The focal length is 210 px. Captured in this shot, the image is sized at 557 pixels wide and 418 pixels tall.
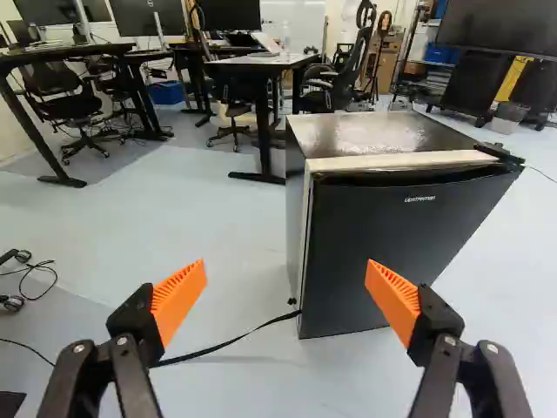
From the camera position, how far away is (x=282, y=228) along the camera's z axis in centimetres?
138.0

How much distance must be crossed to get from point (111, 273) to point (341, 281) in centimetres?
125.0

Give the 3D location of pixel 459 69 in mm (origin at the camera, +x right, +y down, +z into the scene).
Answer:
(2703, -2353, 3177)

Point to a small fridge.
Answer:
(373, 135)

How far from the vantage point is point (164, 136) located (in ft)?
8.784

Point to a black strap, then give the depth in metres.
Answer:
(202, 352), 0.841 metres

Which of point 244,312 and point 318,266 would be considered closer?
point 318,266

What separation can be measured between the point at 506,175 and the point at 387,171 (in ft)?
0.881

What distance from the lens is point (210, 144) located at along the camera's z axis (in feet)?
8.121

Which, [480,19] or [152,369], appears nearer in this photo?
[152,369]

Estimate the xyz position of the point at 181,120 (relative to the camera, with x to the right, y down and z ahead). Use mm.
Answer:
(-1685, -1557, 3283)

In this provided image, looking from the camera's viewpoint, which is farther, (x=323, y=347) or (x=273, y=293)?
(x=273, y=293)

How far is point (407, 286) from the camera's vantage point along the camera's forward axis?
0.474ft

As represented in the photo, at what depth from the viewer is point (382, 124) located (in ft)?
1.981

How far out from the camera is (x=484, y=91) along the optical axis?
302.6cm

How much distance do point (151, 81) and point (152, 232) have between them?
13.440 feet

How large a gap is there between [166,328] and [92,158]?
3.062 m

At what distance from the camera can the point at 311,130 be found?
1.855 feet

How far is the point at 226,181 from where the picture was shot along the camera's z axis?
1843 millimetres
